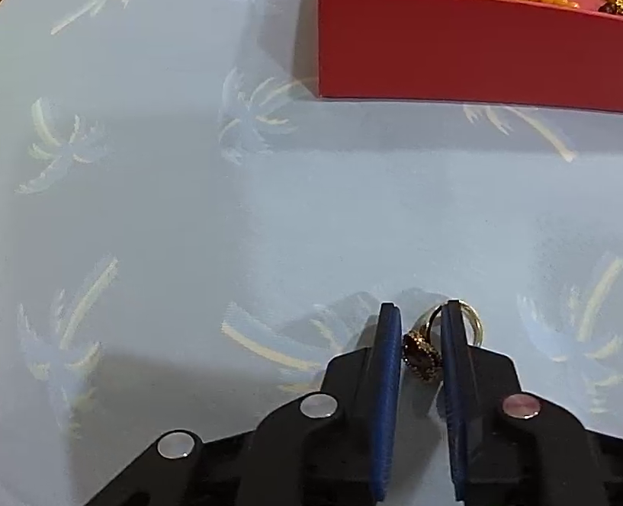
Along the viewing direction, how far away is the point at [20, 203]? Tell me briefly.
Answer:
Roughly 150 mm from the viewpoint.
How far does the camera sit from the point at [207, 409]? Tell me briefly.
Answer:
Approximately 123 mm.
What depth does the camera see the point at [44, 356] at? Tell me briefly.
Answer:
Approximately 129 mm.
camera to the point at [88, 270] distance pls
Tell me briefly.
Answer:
I'd estimate 140 mm.
